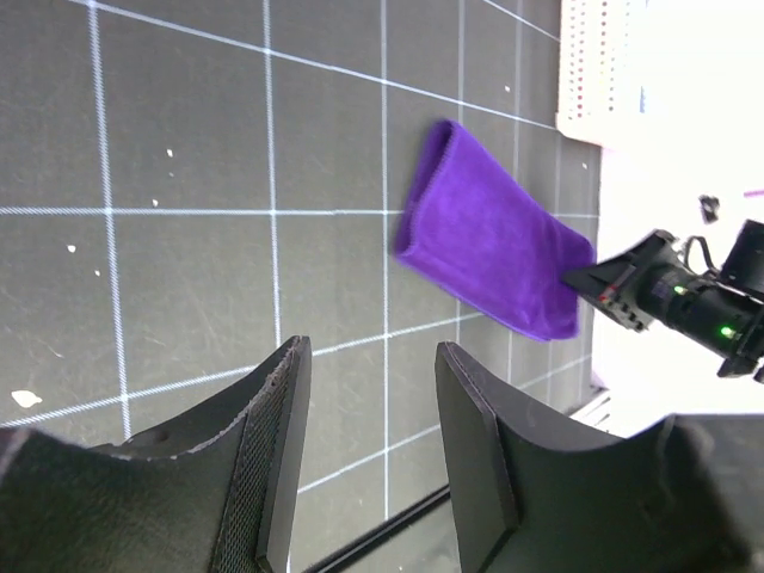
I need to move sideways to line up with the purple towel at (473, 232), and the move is 0.097 m right.
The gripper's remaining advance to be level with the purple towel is 0.266 m.
